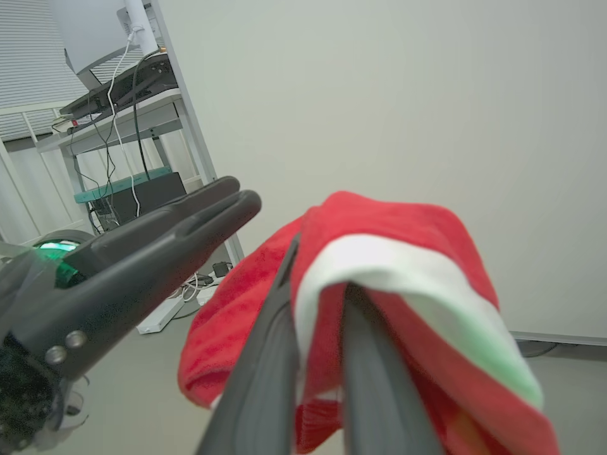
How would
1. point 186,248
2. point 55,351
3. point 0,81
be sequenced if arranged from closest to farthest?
point 55,351 < point 186,248 < point 0,81

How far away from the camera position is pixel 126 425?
2.641 feet

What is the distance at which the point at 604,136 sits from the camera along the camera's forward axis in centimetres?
43.5

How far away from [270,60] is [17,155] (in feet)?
8.87

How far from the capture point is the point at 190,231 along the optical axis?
0.12 meters

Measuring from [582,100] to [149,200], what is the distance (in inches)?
77.04

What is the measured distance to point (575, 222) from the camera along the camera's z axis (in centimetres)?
50.1

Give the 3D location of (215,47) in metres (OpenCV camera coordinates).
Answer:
(-0.200, -0.408, 0.700)

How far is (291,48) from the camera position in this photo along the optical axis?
24.34 inches

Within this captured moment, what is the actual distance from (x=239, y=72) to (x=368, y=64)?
0.30m

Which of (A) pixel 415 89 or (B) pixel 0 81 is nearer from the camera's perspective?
(A) pixel 415 89

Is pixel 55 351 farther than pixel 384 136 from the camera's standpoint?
No

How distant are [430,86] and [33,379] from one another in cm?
60.5

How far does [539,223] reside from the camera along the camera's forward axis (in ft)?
1.74

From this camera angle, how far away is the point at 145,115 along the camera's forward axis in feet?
3.55

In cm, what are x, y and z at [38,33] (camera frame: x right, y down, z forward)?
(-198.9, -145.7, 230.5)

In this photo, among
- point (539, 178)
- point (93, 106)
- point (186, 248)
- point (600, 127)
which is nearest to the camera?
point (186, 248)

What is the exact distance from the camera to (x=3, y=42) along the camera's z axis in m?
2.19

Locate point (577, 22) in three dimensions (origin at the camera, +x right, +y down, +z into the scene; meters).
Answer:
(0.392, -0.295, 0.398)

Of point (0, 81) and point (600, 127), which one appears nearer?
point (600, 127)

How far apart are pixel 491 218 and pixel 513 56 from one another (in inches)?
10.90

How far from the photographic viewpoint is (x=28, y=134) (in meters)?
2.36

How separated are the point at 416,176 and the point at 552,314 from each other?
15.46 inches
